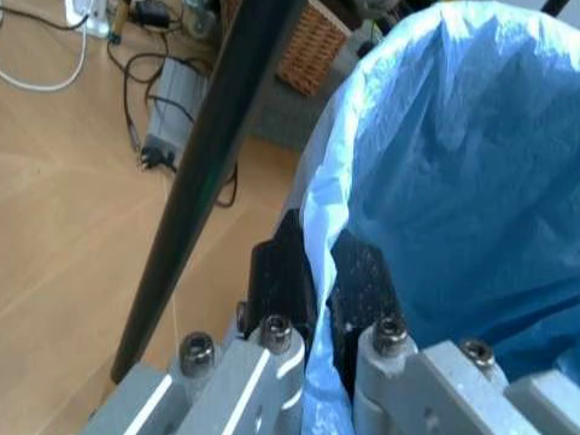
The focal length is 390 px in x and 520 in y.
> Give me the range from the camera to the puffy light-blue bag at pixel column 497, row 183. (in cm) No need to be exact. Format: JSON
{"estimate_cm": 19}
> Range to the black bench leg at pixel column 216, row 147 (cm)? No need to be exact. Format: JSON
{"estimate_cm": 35}
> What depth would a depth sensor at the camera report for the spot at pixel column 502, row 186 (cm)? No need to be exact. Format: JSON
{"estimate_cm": 19}
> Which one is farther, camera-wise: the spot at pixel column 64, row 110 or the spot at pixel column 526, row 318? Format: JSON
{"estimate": "spot at pixel column 64, row 110"}
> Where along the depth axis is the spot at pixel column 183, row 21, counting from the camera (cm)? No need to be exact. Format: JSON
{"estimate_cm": 123}
